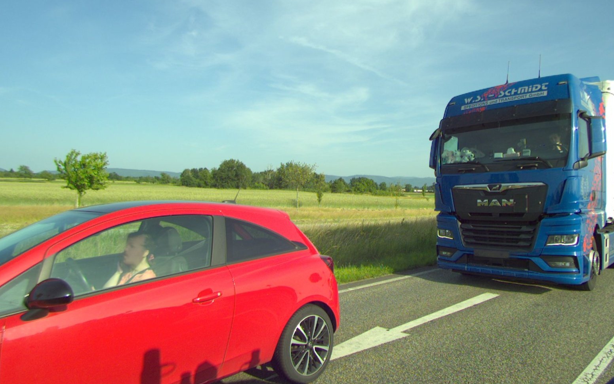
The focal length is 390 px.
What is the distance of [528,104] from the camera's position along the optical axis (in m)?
6.97

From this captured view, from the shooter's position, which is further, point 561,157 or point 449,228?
point 449,228

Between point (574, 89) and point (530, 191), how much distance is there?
5.67 ft

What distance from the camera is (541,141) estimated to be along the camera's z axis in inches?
335

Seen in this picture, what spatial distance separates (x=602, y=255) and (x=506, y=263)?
2.01 meters

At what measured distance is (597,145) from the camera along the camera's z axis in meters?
6.42

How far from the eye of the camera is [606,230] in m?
7.96

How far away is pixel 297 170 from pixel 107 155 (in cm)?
1424

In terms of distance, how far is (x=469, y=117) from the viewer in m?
7.65

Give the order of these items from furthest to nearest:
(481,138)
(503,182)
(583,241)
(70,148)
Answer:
(70,148)
(481,138)
(503,182)
(583,241)

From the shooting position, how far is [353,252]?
11.3m

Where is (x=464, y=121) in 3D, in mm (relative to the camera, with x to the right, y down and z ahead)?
(3010, -1301, 7697)

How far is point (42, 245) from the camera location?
2.04 metres

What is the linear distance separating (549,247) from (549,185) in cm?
96

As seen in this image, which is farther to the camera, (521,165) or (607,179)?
(607,179)

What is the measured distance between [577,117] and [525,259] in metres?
2.36

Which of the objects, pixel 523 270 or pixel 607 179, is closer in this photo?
pixel 523 270

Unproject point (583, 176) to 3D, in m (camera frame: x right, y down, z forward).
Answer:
(4.42, -0.23, 6.46)

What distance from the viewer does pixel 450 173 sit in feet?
25.3

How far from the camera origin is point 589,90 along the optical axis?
734cm

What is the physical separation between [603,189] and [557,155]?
1.83m

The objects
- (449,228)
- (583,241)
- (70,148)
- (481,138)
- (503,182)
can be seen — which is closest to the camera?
(583,241)

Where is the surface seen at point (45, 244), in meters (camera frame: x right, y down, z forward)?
(-1.40, 0.27, 2.05)
